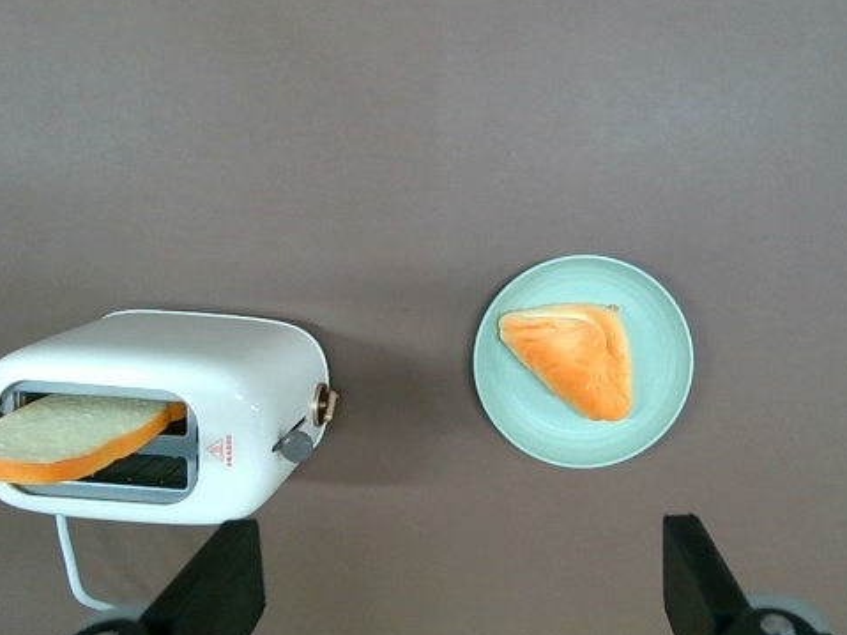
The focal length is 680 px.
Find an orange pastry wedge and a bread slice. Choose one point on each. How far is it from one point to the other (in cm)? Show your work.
Orange pastry wedge: pixel (573, 358), depth ~ 59.6 cm
Bread slice: pixel (71, 439), depth ~ 44.8 cm
Offset across the image ~ 34.9 cm
Depth offset = 59.6 - 44.8 = 14.8 cm
Straight-line distance = sqrt(offset across the image**2 + depth offset**2) = sqrt(34.9**2 + 14.8**2) = 37.9 cm
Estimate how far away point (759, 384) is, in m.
0.637
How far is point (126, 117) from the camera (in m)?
0.618
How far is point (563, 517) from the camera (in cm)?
65.9
